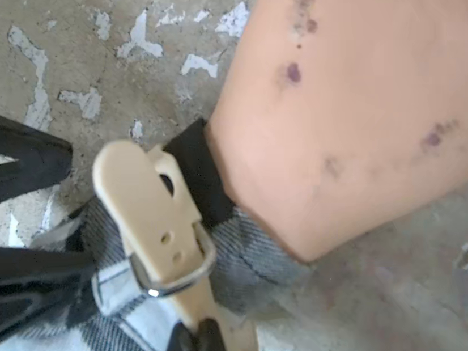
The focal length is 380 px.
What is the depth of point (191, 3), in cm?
16.7
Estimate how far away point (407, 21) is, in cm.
10.4
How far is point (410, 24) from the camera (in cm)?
10.4
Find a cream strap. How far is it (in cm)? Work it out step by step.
Location: (165, 237)
Opposite edges: (137, 280), (212, 245)
Span in pixels = sqrt((212 - 137)^2 + (280 - 245)^2) = 83 px
Real span ≈ 2.0 cm
Depth = focal length * real span / span in pixels = 380 * 2.0 / 83 = 9.2 cm
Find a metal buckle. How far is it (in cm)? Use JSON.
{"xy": [153, 290], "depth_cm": 9.3}
